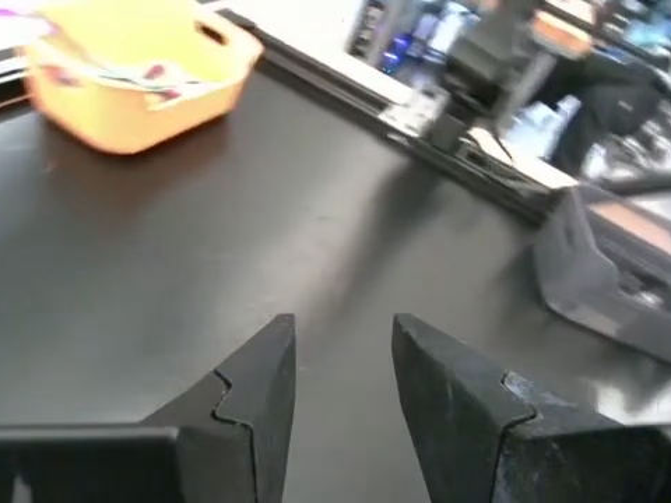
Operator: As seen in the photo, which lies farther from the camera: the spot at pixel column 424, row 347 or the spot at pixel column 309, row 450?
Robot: The spot at pixel column 309, row 450
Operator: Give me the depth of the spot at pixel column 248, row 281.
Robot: 0.359 meters
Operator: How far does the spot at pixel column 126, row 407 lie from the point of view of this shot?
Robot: 0.261 meters
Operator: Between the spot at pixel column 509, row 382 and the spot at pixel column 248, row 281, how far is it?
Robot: 0.302 meters
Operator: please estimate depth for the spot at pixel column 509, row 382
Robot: 0.073 meters
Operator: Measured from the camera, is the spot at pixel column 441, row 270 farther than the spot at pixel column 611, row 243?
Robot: Nope
